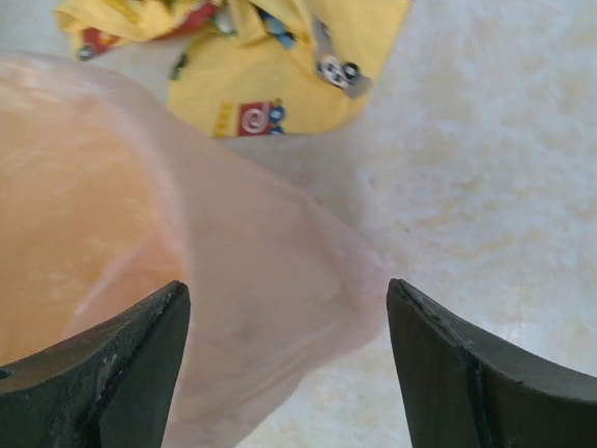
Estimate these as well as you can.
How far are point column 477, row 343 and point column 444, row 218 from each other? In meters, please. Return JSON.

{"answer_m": 0.326}

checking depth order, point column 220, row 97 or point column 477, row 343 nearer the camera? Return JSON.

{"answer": "point column 477, row 343"}

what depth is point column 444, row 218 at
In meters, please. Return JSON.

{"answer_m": 0.403}

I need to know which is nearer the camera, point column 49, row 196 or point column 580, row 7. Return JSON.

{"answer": "point column 49, row 196"}

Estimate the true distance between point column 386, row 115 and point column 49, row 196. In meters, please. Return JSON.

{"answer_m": 0.294}

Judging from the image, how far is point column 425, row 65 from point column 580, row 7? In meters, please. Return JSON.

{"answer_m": 0.140}

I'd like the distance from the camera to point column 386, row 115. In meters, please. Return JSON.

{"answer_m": 0.425}

